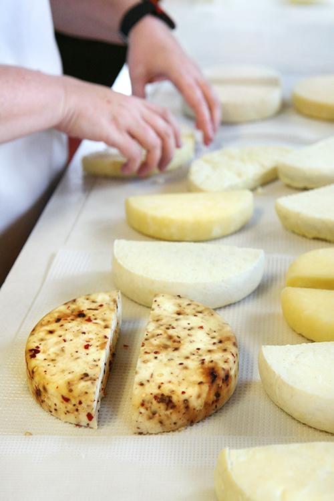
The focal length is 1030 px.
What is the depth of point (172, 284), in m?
1.157
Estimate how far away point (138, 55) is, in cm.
156.3
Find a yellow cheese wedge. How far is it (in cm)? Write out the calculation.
Position in the image: (190, 215)
Opposite edges: (127, 218), (252, 211)
Span in the image = sqrt((252 - 127)^2 + (218 - 211)^2) = 125 px
True span ≈ 16.0 cm
Distance from the camera = focal length * true span / span in the image = 1030 * 16.0 / 125 = 131.8 cm
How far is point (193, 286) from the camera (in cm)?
115.5
